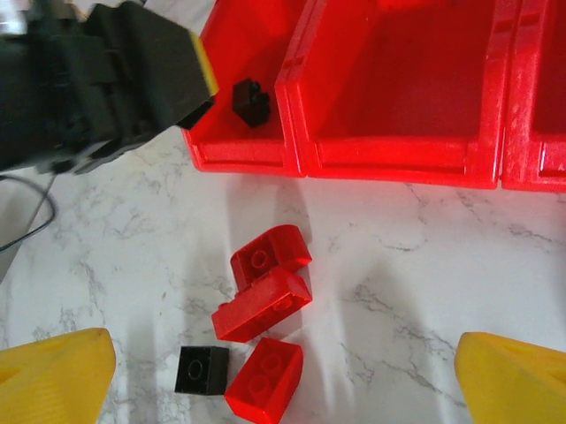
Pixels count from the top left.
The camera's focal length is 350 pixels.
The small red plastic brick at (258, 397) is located 0.13 m from the end effector's fingertips.
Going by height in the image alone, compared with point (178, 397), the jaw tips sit higher.
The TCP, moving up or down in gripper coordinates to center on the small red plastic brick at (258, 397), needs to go 0.11 m down.
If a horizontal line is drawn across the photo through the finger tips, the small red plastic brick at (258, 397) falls below it.
